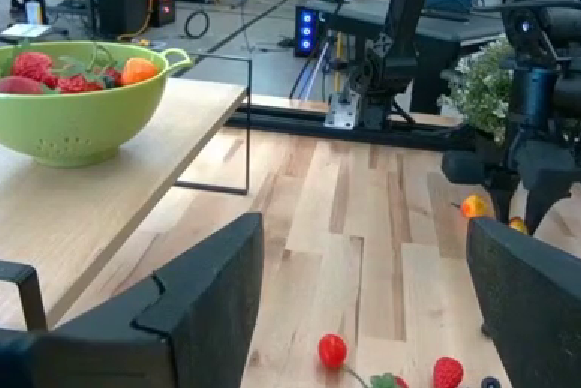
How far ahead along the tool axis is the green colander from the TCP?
20 centimeters or so.

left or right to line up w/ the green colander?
Looks like left.

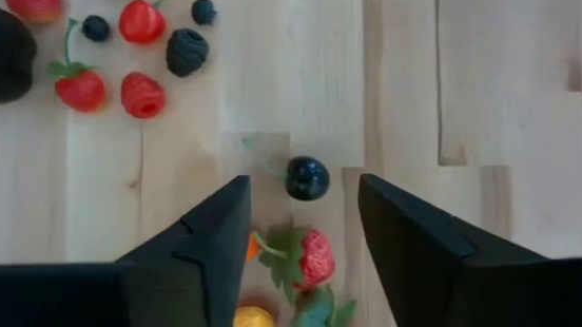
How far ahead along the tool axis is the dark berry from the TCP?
7 centimeters or so.

